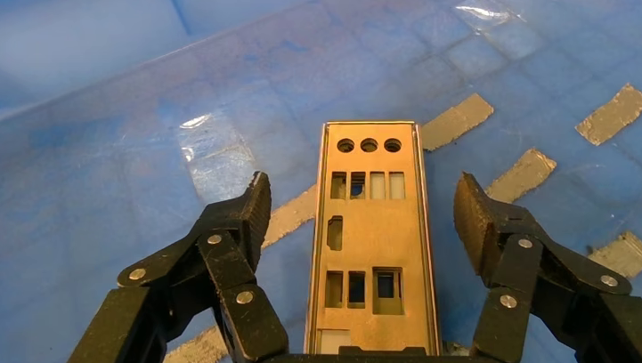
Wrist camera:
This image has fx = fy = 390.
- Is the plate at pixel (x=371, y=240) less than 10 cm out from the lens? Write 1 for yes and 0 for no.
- 0
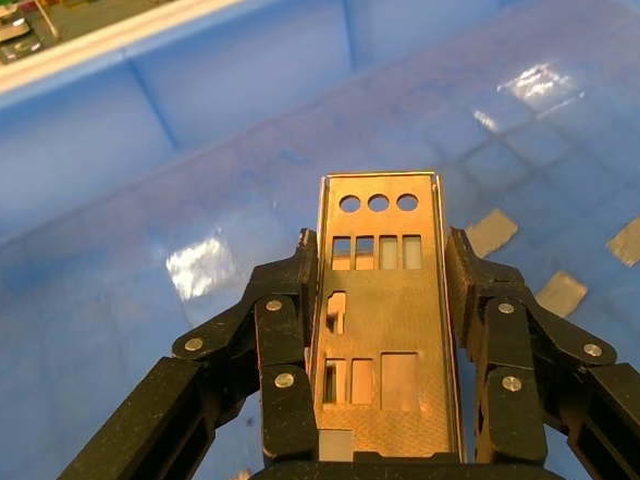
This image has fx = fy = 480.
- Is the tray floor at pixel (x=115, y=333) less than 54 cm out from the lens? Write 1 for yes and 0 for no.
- 1
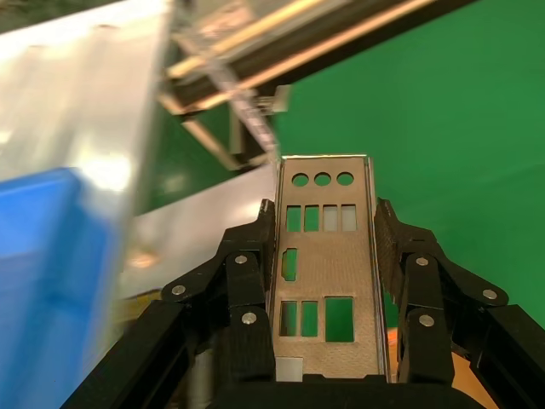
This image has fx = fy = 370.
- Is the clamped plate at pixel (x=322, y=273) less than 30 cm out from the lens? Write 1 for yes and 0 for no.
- 1
